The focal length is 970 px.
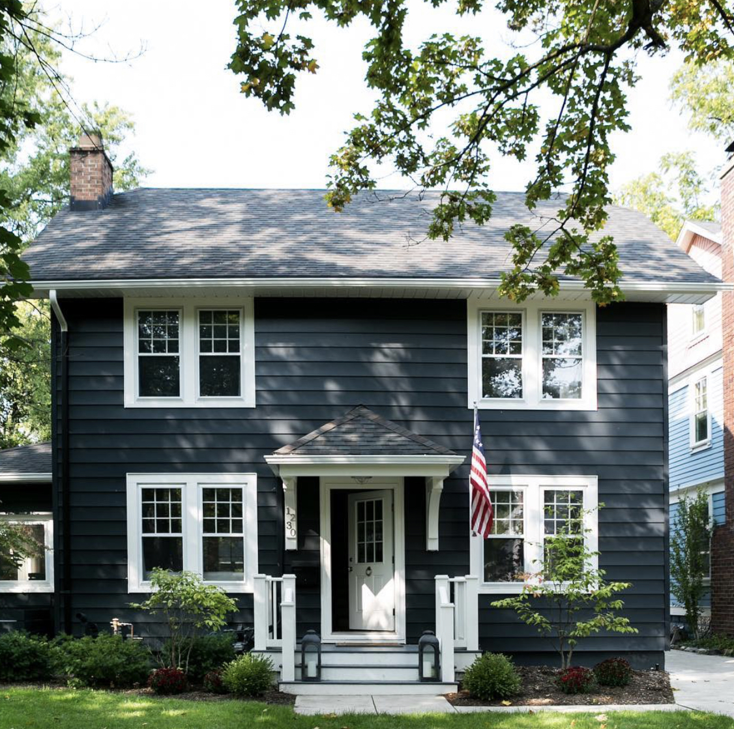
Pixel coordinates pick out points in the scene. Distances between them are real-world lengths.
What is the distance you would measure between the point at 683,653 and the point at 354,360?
903 centimetres

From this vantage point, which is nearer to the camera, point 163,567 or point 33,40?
point 33,40

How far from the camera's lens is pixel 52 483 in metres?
13.4

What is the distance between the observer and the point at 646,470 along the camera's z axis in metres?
13.4

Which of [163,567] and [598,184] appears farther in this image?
[163,567]

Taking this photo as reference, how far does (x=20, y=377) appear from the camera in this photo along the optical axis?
25.3 metres

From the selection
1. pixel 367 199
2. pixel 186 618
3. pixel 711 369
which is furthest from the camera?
pixel 711 369

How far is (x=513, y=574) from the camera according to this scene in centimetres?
1309

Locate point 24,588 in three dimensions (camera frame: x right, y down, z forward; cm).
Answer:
(-486, 318, 1380)

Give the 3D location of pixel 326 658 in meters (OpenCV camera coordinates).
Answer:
(-0.49, 3.62, 12.00)

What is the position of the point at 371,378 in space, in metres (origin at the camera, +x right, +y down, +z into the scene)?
(0.07, 0.19, 13.26)

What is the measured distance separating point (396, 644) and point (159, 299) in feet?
18.2

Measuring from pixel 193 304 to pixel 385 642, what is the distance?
515cm

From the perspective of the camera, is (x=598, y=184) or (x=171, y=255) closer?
(x=598, y=184)

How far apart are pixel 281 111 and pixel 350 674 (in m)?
7.12

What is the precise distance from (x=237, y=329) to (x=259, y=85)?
6451mm

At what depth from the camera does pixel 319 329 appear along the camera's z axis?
43.5ft

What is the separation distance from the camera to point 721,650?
56.4ft

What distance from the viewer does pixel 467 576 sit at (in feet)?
39.7

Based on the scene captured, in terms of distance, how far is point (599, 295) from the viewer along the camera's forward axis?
8.39m

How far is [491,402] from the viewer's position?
13.3m

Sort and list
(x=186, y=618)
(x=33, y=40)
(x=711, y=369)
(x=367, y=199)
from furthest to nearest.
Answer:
(x=711, y=369)
(x=367, y=199)
(x=186, y=618)
(x=33, y=40)

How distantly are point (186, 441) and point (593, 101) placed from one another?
7.40 m
